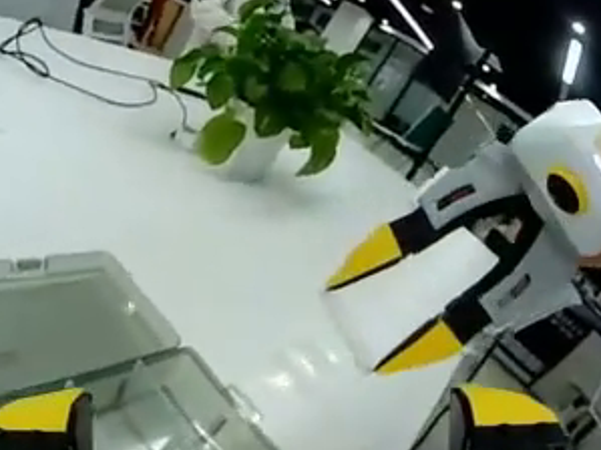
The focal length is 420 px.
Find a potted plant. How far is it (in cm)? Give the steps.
Pixel: (278, 89)
Endpoints: (201, 155), (328, 50)
Size in the image = √((328 - 201)² + (155 - 50)²) = 165 px
Real size ≈ 26.9 cm
Distance from the camera = focal length · real size / size in the image = 420 · 26.9 / 165 = 68.5 cm
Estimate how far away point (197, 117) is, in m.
0.922
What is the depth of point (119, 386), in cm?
26.1
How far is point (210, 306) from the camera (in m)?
0.422
